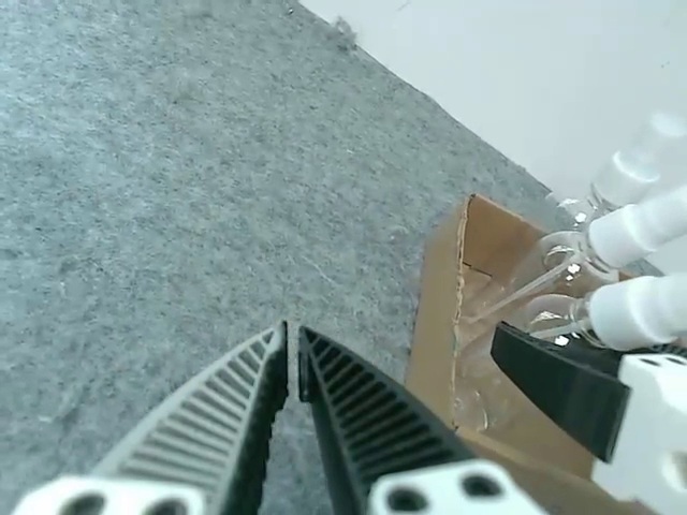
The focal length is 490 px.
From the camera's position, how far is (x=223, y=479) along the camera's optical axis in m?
0.083

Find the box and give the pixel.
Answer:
(440,306)

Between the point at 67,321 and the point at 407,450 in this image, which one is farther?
the point at 67,321

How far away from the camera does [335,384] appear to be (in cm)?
11.2

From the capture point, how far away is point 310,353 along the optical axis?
127mm

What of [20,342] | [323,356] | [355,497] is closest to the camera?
[355,497]

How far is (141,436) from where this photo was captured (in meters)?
0.093

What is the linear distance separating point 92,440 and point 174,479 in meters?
0.105

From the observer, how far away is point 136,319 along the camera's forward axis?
0.648ft

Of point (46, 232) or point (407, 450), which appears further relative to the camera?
point (46, 232)

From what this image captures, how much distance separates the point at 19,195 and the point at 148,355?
8.7 centimetres

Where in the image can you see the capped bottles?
[633,230]

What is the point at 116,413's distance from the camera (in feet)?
0.576

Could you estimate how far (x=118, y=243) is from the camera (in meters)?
0.210

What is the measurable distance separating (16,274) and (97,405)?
6.0 cm

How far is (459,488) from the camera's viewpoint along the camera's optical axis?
75mm

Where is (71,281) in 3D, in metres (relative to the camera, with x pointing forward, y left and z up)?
(0.194, 0.104, -0.010)

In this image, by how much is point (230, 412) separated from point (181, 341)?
0.350 feet

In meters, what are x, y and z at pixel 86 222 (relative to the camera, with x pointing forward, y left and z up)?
(0.209, 0.105, 0.014)
